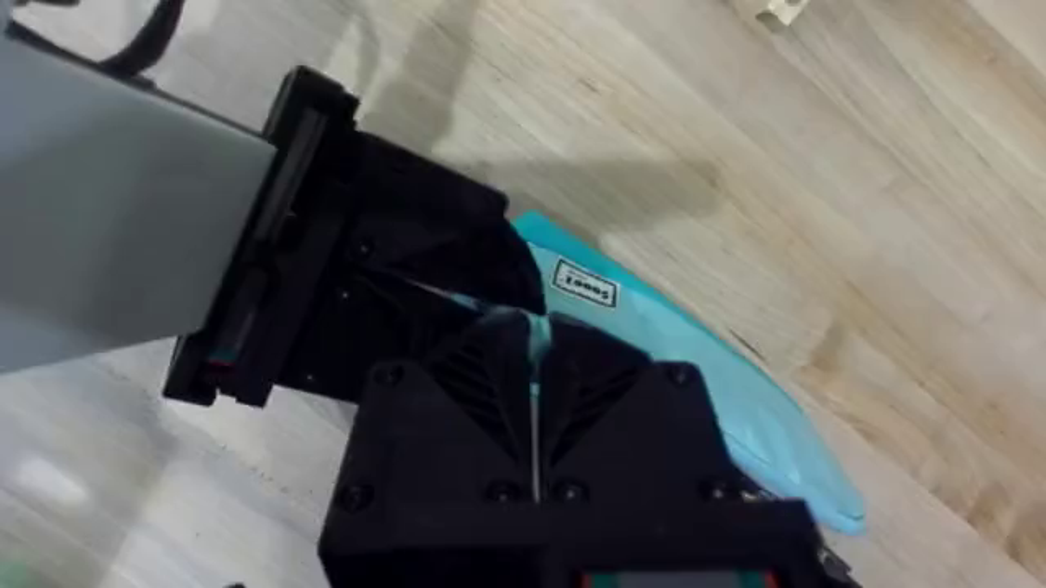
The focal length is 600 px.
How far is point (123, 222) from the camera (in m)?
0.120
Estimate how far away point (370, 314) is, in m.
0.197
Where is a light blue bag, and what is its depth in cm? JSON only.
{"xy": [778, 451], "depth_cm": 28.8}
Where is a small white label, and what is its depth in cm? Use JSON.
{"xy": [576, 280], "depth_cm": 28.1}
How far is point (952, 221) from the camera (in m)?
0.350
